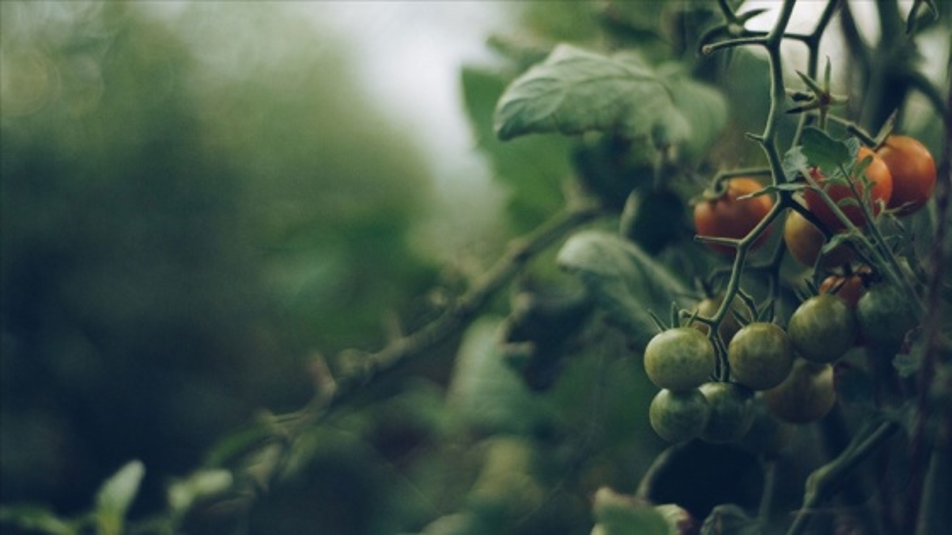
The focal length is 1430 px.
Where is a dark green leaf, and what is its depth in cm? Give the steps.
Location: (583, 97)
Edges: (498, 102), (667, 92)
Span in pixels = sqrt((667 - 498)^2 + (102 - 92)^2) = 169 px
Actual span: about 6.9 cm
Distance from the camera = focal length * actual span / span in pixels = 1430 * 6.9 / 169 = 58.4 cm
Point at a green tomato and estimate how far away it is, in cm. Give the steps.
Location: (821, 328)
Edges: (798, 352), (847, 304)
Span in pixels = sqrt((847 - 798)^2 + (352 - 304)^2) = 69 px
Actual span: about 2.4 cm
Distance from the camera = focal length * actual span / span in pixels = 1430 * 2.4 / 69 = 49.7 cm
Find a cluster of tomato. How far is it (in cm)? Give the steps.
Location: (808, 326)
Edges: (675, 439), (923, 146)
Span in pixels = sqrt((923 - 675)^2 + (439 - 146)^2) = 384 px
Actual span: about 13.6 cm
Distance from the camera = focal length * actual span / span in pixels = 1430 * 13.6 / 384 = 50.6 cm
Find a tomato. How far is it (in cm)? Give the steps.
Location: (845, 192)
Edges: (813, 213), (888, 174)
Span in pixels = sqrt((888 - 813)^2 + (213 - 174)^2) = 85 px
Actual span: about 3.1 cm
Distance from the camera = focal length * actual span / span in pixels = 1430 * 3.1 / 85 = 52.2 cm
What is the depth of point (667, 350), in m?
0.490
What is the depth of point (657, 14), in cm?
74.5
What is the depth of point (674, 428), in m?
0.497
